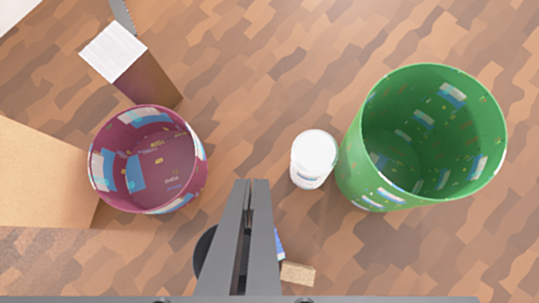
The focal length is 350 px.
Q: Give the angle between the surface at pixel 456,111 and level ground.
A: 90 degrees
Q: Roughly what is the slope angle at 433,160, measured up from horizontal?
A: 88 degrees
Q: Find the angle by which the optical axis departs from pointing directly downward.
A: 14 degrees
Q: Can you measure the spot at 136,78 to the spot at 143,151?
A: 14 centimeters
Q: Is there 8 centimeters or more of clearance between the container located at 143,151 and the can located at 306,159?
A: Yep
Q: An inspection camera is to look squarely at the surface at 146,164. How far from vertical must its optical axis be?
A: 0 degrees
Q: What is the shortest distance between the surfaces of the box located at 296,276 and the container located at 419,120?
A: 11 centimeters
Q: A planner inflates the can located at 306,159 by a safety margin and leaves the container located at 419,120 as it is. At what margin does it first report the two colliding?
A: 1 centimeter
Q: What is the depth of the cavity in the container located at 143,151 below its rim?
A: 9 centimeters
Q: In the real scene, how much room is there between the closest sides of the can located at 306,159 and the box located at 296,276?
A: 10 centimeters
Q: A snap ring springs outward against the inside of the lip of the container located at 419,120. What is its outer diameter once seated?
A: 13 centimeters
